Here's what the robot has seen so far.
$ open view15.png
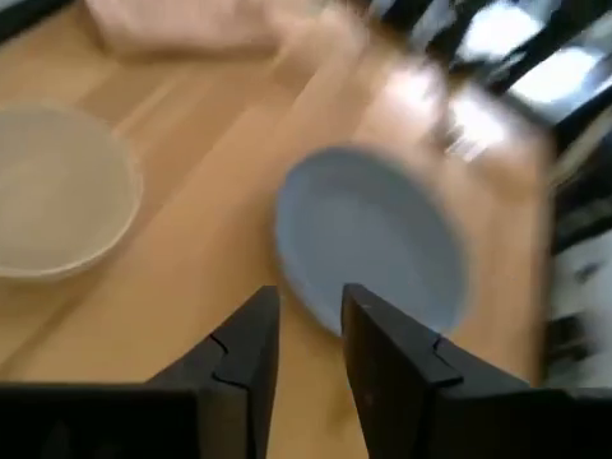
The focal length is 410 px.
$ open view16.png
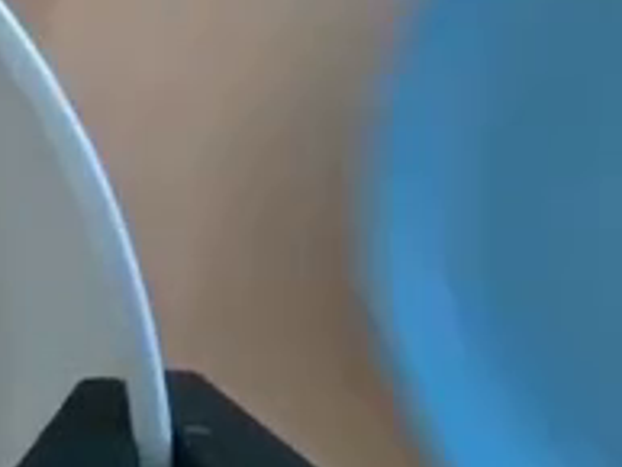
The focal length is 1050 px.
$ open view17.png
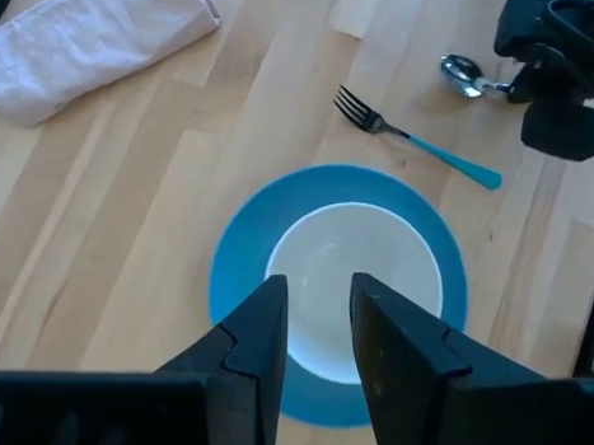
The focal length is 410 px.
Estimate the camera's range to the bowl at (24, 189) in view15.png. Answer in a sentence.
It's 35.1 centimetres away.
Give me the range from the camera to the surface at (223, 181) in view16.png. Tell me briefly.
Close to 29.2 centimetres.
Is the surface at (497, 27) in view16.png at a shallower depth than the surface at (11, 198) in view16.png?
nope
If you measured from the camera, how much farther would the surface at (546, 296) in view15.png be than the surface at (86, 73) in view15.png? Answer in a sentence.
Depth difference is 17.3 centimetres.
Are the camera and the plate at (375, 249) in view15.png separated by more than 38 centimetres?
yep
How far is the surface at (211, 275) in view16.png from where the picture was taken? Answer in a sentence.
That's 29.2 centimetres.
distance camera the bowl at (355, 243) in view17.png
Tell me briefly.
About 40.8 centimetres from the camera.
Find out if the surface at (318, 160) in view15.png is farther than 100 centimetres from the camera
nope
